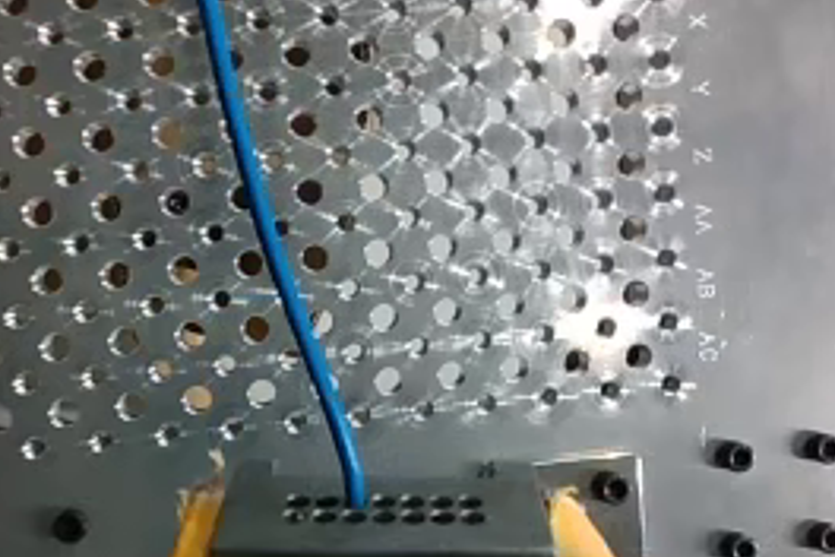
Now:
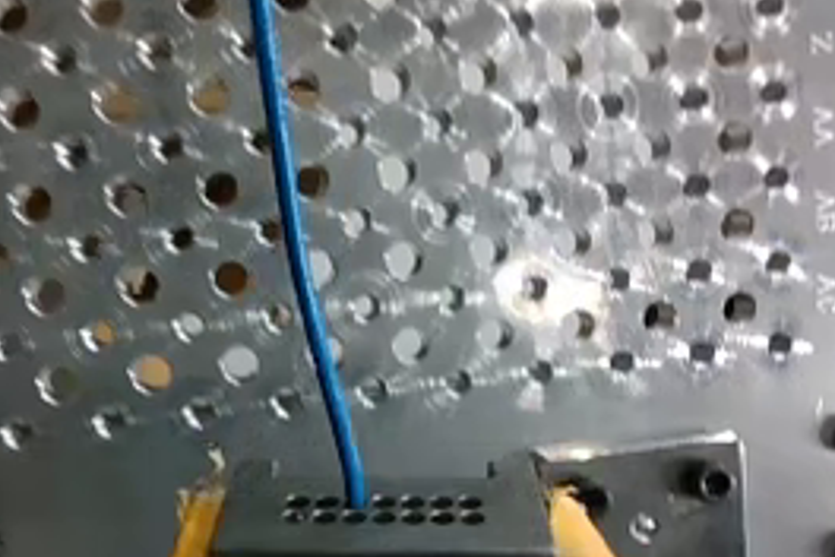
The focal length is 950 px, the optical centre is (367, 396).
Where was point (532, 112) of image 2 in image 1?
[480, 209]
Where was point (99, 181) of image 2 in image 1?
[162, 259]
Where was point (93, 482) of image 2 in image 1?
[152, 477]
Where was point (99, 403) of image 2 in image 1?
[160, 420]
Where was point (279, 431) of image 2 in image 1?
[289, 443]
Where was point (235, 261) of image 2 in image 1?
[259, 316]
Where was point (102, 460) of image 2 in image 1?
[161, 464]
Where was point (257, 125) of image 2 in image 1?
[277, 219]
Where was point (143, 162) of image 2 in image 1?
[194, 246]
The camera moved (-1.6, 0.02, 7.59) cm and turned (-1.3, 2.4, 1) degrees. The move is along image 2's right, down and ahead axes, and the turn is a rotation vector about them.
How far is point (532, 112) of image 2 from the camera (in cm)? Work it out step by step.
In image 1: (480, 209)
Lens distortion: small
With the camera's turn undone = (480, 209) rotated by (1.3, -2.4, -1) degrees = (437, 186)
Shift in x = 437 - 532 = -95 px
Pixels from centre = 437 - 367 = 70 px
Depth = (focal length * move right - pixels from centre * move ahead) / shift = (950 * (-1.6) - 70 * 7.59) / (-95) = (-1520 - 531.3) / (-95) = -2051.3 / (-95) = 21.6 cm
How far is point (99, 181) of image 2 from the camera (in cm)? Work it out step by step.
In image 1: (162, 259)
Lens distortion: small
With the camera's turn undone = (162, 259) rotated by (1.3, -2.4, -1) degrees = (117, 239)
Shift in y = 239 - 181 = 58 px
Pixels from centre = 239 - 396 = -157 px
Depth = (focal length * move down - pixels from centre * move ahead) / shift = (950 * 0.02 - (-157) * 7.59) / 58 = (19 - (-1191.63)) / 58 = 1210.63 / 58 = 20.9 cm
